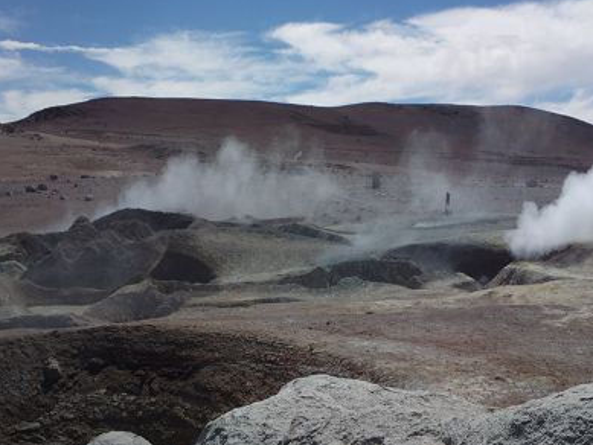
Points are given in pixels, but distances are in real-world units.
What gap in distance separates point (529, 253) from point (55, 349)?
35.5 feet

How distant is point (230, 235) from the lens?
17.9 m

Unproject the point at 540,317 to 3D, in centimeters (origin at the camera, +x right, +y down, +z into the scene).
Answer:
(284, 111, 1061)

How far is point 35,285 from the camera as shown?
16.1m

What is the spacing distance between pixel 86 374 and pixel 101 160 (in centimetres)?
3963

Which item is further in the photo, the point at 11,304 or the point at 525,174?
the point at 525,174

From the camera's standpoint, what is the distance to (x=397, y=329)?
992 cm

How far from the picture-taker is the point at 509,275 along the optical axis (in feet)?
47.8

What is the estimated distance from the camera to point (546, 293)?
12.0m

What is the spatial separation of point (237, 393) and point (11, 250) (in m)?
12.1

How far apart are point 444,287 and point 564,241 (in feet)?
12.0

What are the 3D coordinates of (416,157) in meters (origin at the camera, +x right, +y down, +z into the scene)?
(7.44, -3.97, 57.21)

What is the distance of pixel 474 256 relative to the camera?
58.1 ft

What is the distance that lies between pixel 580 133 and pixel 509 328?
65.9m

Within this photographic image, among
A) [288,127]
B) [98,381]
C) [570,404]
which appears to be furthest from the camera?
[288,127]

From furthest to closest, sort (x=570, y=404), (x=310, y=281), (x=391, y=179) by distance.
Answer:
(x=391, y=179)
(x=310, y=281)
(x=570, y=404)

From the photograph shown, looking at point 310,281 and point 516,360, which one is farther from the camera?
point 310,281

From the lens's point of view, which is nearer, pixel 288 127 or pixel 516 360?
pixel 516 360

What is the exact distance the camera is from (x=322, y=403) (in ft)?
13.9

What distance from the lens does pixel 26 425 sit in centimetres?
847

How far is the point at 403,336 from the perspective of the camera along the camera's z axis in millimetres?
9523

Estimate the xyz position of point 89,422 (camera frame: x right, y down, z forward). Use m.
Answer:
(-1.93, 1.87, 8.59)

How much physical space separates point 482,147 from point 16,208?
132 ft
